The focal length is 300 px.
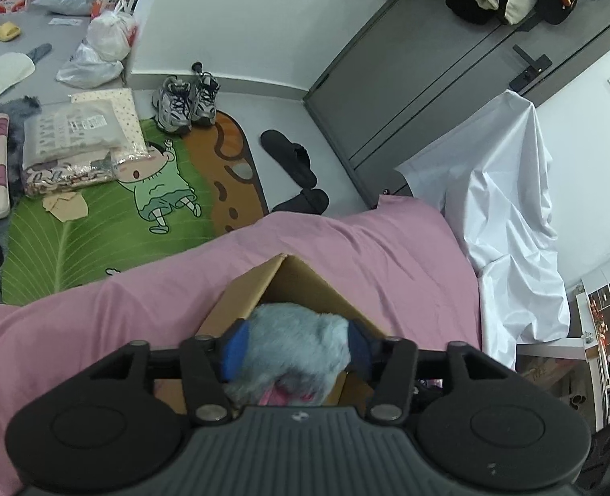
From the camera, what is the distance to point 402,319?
384 millimetres

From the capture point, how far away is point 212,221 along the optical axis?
81.7cm

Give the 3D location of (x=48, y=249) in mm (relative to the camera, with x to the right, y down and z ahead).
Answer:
(-594, -1, 504)

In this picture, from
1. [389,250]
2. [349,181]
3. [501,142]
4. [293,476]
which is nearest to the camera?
[293,476]

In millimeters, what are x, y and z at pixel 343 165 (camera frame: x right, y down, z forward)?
(180, -387, 1357)

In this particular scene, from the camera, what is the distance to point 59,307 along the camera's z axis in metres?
0.181

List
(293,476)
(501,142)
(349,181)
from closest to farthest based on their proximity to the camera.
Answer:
(293,476)
(501,142)
(349,181)

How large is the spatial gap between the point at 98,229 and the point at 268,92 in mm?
1007

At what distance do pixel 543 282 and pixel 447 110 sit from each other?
0.717 m

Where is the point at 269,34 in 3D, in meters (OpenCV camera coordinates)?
(-0.136, -0.843, 0.953)

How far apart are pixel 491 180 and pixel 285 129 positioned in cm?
91.1

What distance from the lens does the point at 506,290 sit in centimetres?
61.2

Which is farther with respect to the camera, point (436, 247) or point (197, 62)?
point (197, 62)

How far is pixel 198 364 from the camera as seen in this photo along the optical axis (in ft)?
0.260

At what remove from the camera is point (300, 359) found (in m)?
0.191

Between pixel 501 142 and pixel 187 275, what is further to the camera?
pixel 501 142

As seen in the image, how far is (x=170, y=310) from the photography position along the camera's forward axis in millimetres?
223

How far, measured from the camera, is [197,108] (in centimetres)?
88.8

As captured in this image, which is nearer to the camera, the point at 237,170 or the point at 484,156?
the point at 484,156

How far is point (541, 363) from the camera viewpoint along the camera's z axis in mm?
719

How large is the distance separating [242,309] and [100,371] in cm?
10.2

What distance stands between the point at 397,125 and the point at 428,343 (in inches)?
39.44

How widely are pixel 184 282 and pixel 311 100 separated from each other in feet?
4.658
